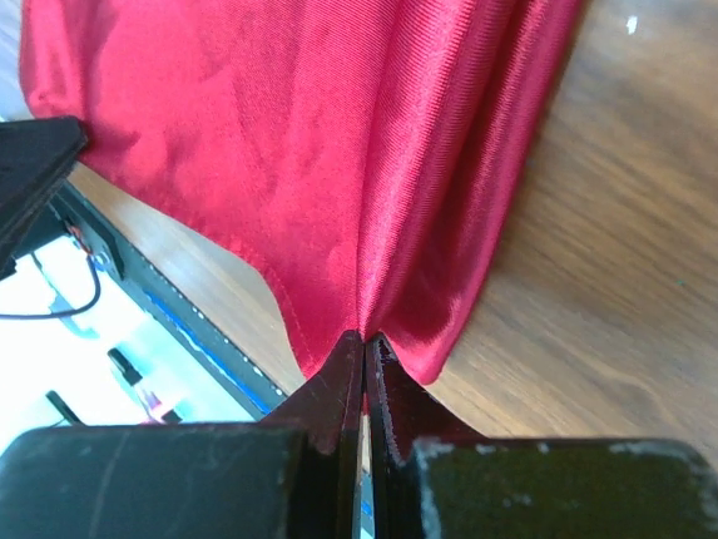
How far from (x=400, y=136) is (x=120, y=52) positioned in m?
0.15

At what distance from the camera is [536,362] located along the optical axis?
0.536ft

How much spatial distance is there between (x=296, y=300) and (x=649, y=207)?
0.14 metres

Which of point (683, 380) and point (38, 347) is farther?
point (38, 347)

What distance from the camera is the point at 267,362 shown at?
36.7 cm

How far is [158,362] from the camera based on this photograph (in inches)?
26.34

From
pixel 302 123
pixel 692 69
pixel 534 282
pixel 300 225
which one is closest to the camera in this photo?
pixel 692 69

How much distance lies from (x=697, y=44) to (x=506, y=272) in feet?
0.25

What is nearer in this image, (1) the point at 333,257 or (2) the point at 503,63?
(2) the point at 503,63

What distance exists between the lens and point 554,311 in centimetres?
14.6

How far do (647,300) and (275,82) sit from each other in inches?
5.08

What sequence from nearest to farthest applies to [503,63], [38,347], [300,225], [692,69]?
[692,69] < [503,63] < [300,225] < [38,347]

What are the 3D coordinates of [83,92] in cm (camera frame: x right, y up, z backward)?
(-12.7, 8.2, -22.9)

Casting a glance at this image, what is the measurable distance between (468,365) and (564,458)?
6.49 inches

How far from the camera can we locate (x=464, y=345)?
186mm

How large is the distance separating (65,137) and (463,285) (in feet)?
0.61

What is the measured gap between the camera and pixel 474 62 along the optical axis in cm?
10.9

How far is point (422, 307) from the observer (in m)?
0.17

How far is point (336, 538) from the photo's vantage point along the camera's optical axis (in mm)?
61

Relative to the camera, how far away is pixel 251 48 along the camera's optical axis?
0.16 meters

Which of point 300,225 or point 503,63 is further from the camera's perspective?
point 300,225

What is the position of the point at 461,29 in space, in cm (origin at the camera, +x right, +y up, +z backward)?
(2.2, 5.1, -10.5)

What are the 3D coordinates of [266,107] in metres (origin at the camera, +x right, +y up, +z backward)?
(-0.032, 0.056, -0.172)
